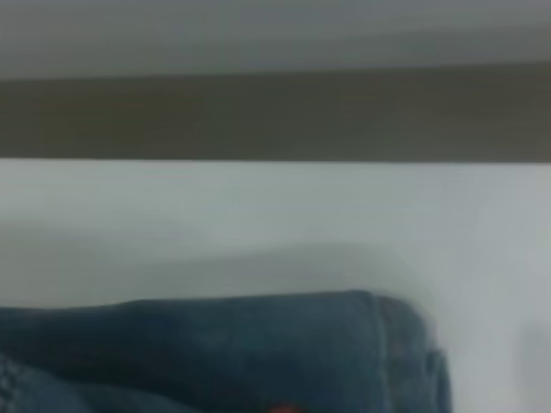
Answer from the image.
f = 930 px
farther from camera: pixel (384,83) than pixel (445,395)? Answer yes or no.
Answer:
Yes.
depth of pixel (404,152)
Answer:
40.1 centimeters.
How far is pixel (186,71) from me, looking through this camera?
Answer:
43.6 centimeters.
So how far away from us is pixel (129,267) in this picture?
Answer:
39.7 centimeters.
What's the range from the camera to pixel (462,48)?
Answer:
40.4 centimeters.
